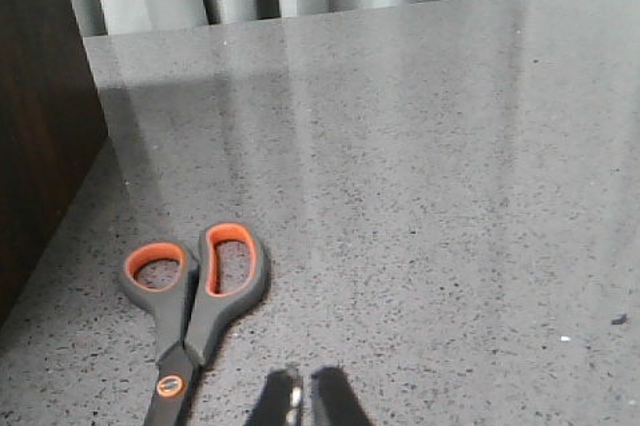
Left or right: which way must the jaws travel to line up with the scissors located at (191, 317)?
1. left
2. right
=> 1
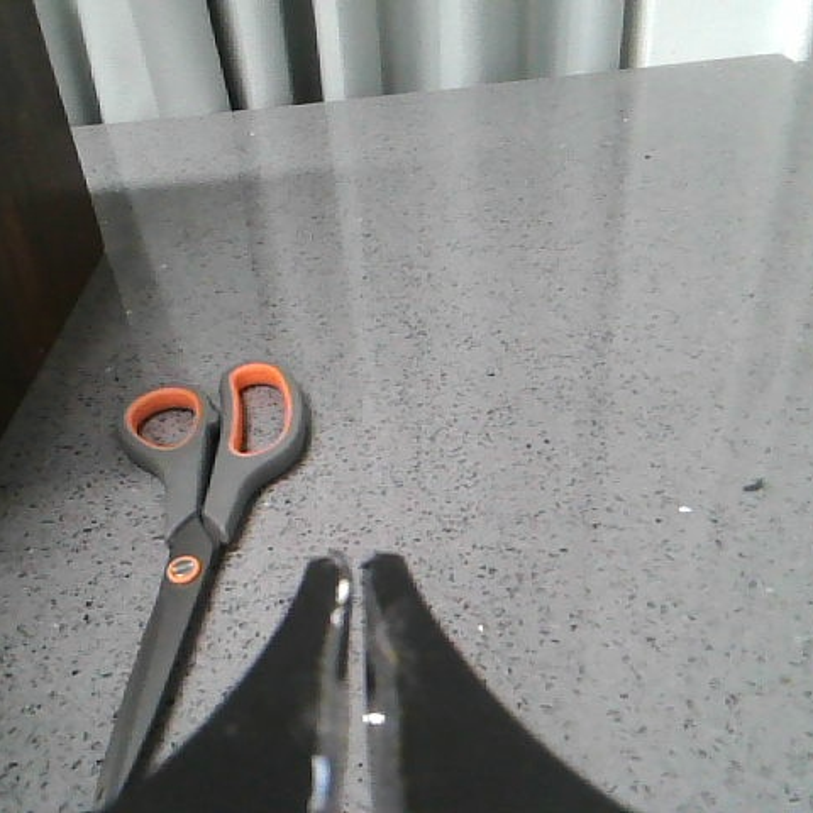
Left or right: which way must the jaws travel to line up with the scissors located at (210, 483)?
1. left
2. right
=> 1
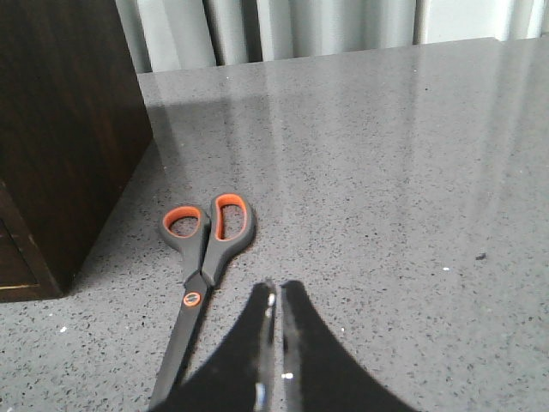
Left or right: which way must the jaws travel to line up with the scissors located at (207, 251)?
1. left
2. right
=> 1
